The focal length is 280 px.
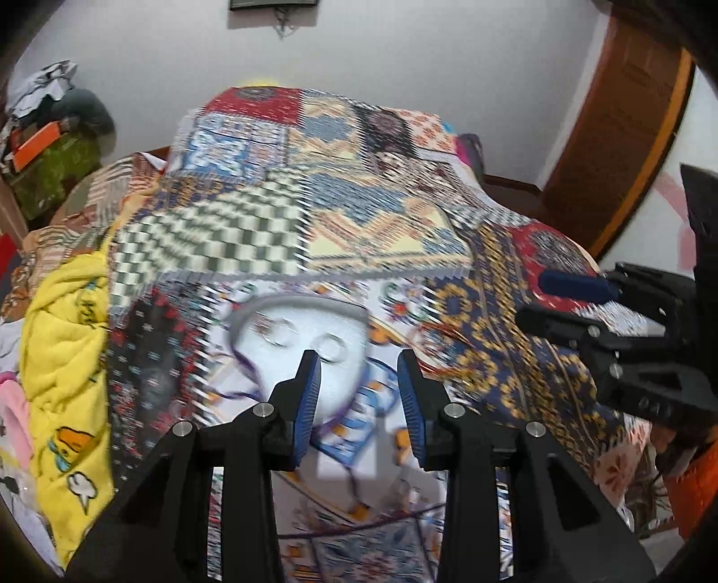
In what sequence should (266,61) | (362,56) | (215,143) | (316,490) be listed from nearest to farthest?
1. (316,490)
2. (215,143)
3. (266,61)
4. (362,56)

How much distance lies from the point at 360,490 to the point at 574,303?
0.296 metres

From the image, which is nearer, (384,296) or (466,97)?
(384,296)

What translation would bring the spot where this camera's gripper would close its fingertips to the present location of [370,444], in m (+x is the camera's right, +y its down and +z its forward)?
(0.007, 0.068, 0.030)

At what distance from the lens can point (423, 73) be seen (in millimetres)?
1105

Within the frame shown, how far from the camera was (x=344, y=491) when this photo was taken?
13.6 cm

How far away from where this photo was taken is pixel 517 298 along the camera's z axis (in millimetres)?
287

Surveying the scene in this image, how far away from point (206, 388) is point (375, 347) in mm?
136

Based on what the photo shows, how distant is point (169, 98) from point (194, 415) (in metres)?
1.515

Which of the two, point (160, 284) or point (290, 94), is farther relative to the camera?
point (290, 94)

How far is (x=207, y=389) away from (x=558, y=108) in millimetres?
2364

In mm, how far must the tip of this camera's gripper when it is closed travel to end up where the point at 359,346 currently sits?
50

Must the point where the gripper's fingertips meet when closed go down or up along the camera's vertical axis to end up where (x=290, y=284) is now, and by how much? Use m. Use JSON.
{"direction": "up", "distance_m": 0.039}

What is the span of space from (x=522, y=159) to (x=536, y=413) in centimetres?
212.2

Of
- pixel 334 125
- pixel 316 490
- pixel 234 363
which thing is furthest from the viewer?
pixel 334 125

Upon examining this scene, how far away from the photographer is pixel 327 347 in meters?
0.184

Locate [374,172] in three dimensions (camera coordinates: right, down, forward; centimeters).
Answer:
(2.9, -24.3, 54.2)

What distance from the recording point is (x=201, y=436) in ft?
0.211

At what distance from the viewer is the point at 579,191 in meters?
1.424

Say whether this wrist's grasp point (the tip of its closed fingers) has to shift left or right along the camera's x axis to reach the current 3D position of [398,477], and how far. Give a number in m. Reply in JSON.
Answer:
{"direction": "right", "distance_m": 0.025}

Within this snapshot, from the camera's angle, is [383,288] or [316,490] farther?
[383,288]

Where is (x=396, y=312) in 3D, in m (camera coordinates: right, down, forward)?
(0.033, 0.021, 0.244)

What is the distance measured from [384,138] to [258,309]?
573 millimetres

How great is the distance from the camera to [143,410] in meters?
0.153

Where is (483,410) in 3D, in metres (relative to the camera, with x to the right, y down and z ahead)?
(0.101, 0.099, 0.193)

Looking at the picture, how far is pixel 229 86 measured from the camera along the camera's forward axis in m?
0.961

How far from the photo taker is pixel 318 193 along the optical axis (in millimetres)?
297
